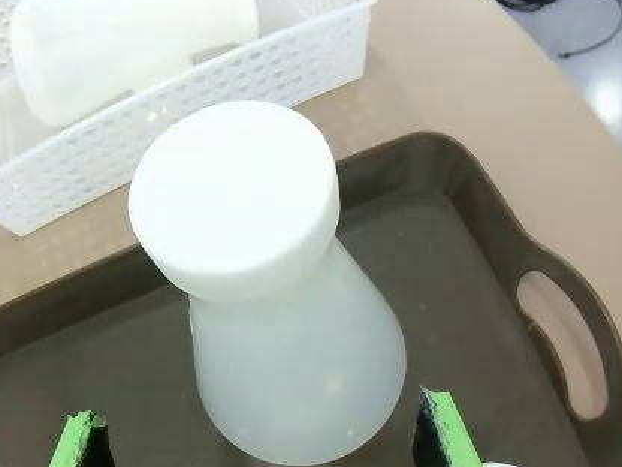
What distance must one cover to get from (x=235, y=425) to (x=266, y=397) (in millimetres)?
38

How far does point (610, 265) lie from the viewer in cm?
29.1

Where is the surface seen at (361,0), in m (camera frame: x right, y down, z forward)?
(0.033, -0.145, 0.318)

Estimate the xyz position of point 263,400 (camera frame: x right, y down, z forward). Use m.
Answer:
(-0.016, 0.057, 0.180)

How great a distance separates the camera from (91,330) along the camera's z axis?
0.299 m

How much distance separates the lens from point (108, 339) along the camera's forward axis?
0.296 meters

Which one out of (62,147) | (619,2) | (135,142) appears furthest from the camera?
(619,2)

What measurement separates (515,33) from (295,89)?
184 mm

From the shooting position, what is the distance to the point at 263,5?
1.387 ft

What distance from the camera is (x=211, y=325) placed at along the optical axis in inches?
6.01

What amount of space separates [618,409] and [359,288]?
6.18 inches

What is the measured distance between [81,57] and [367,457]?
0.299m

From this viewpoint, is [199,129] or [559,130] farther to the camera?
[559,130]

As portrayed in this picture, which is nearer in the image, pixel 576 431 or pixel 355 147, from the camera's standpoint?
pixel 576 431

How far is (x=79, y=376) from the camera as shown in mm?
287

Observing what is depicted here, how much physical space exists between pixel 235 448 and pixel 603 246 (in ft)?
0.794

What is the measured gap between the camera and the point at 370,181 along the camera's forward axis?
31.2 centimetres

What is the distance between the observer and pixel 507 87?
1.181 feet

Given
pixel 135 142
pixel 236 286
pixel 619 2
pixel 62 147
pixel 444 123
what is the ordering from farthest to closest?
pixel 619 2, pixel 444 123, pixel 135 142, pixel 62 147, pixel 236 286

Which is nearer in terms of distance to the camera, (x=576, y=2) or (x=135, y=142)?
(x=135, y=142)

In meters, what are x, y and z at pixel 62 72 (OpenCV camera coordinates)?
(-0.161, -0.111, 0.324)

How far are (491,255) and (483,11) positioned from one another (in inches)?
8.80

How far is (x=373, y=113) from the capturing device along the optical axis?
358 mm
